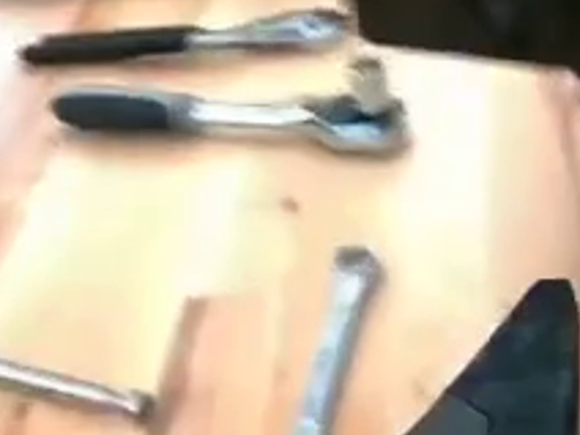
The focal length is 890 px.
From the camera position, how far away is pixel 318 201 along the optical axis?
1.429 feet

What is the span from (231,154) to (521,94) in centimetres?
16.0

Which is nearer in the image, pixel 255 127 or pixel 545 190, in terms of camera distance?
pixel 545 190

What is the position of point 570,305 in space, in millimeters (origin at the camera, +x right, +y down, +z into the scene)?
(31, 10, 95)

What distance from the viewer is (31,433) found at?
1.184 feet

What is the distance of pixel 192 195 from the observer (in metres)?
0.457

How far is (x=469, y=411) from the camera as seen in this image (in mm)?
71

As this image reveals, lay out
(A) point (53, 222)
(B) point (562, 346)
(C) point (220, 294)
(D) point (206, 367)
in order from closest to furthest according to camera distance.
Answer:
(B) point (562, 346) → (D) point (206, 367) → (C) point (220, 294) → (A) point (53, 222)

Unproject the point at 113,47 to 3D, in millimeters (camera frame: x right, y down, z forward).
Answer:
(-104, -104, 571)

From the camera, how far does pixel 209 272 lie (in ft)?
1.351

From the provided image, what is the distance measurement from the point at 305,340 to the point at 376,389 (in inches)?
1.61

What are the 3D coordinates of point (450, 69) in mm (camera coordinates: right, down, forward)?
(94, -86, 509)

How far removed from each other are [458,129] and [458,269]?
0.106 metres

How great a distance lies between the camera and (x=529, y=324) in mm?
89

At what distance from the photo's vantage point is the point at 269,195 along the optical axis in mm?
446

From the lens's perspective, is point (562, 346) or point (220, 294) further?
point (220, 294)

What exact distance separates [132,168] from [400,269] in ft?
0.545

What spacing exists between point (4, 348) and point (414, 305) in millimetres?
168

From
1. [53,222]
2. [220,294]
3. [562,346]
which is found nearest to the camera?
[562,346]

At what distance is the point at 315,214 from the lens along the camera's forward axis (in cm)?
42.9

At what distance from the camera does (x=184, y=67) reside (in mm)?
559

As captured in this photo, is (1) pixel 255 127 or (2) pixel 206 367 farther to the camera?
(1) pixel 255 127

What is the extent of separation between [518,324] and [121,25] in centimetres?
55.9
